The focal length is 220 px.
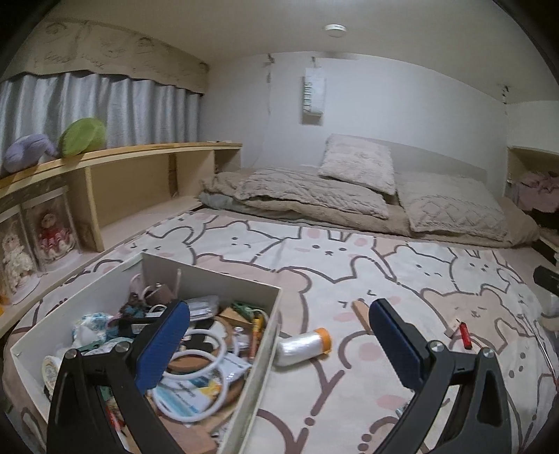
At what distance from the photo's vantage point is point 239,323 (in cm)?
27.5

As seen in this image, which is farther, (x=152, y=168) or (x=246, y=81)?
(x=246, y=81)

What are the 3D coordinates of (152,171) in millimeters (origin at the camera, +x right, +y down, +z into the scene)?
(-621, -339, 897)

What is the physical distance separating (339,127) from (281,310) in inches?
43.41

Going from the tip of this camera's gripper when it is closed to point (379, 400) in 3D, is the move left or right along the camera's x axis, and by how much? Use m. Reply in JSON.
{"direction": "right", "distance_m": 0.141}

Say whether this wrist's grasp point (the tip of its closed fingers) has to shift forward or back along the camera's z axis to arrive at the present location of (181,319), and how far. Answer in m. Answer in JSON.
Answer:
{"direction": "back", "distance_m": 0.034}

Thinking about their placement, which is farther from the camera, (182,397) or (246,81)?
(246,81)

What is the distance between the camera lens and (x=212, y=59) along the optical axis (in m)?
1.02

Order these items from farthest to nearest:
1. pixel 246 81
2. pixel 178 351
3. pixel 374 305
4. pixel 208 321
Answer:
pixel 246 81 → pixel 208 321 → pixel 178 351 → pixel 374 305

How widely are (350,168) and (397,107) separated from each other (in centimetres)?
57.5

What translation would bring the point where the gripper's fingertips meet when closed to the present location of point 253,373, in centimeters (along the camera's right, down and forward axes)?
(-2.1, 8.3, 3.1)

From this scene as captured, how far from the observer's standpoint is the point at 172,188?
107.5cm

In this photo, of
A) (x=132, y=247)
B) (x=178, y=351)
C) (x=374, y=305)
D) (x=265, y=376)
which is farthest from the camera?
(x=132, y=247)

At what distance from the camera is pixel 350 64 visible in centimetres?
90.0

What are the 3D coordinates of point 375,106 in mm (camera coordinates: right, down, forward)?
(567, -774, 976)

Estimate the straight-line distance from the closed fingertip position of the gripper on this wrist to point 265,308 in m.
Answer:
0.18

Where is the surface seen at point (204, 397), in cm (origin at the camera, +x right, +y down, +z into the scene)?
(-6.6, 14.3, 14.8)

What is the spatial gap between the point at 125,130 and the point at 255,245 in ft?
2.68

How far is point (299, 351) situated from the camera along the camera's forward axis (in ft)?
0.91

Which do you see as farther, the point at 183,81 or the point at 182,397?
the point at 183,81

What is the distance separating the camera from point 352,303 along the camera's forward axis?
1.366ft

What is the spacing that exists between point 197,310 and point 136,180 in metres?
0.86

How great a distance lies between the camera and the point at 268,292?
0.962 feet

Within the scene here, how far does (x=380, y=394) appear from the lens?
21.9cm

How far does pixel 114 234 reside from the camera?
58.4cm

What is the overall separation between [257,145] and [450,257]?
1.20 metres

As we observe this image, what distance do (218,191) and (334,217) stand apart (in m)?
0.53
